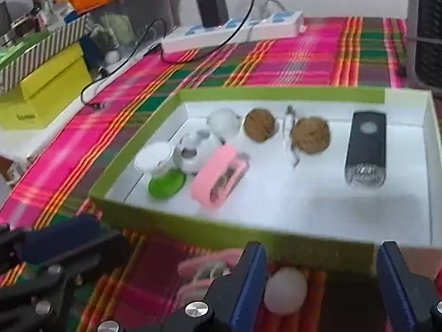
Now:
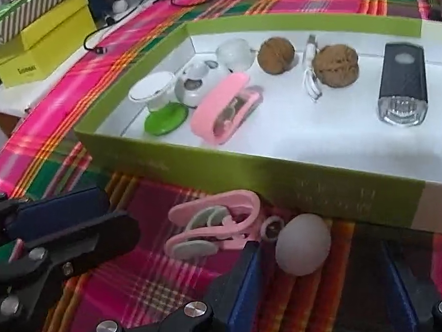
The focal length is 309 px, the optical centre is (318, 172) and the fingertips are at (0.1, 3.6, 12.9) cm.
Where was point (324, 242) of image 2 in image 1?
[302, 289]
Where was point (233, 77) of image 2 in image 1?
[224, 150]
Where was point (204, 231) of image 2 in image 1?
[208, 281]
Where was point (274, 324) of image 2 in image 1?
out of view
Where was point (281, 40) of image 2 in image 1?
[263, 113]
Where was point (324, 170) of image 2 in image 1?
[298, 237]
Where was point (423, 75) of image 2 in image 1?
[383, 143]
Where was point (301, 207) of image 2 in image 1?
[284, 261]
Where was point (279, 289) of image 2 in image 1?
[267, 326]
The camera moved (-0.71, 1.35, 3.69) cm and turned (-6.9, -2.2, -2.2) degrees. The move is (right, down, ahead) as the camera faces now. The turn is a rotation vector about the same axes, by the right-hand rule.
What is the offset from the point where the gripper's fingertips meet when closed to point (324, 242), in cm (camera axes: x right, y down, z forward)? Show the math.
Match in image 1: (302, 289)
Lens distortion: too large to triangulate
Depth ≈ 11.6 cm
Right of the camera = (x - centre x) · depth / focal length = (324 - 318) · 11.6 / 309 = 0.2 cm
Down from the camera = (y - centre y) · depth / focal length = (242 - 172) · 11.6 / 309 = 2.6 cm
From the fingertips = (right, down, depth) - fingertips = (0.2, 2.6, 11.6) - (0.1, 3.6, 12.9) = (0.1, -1.0, -1.3) cm
Between the fingers? maybe
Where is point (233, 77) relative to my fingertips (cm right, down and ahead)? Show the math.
Match in image 1: (224, 150)
Lens distortion: too large to triangulate
Depth ≈ 17.8 cm
Right of the camera ≈ -5.2 cm
Down from the camera ≈ -5.8 cm
From the fingertips = (right, down, depth) - fingertips = (-5.2, -5.8, 17.8) - (0.1, 3.6, 12.9) = (-5.3, -9.4, 4.9) cm
Between the fingers? no
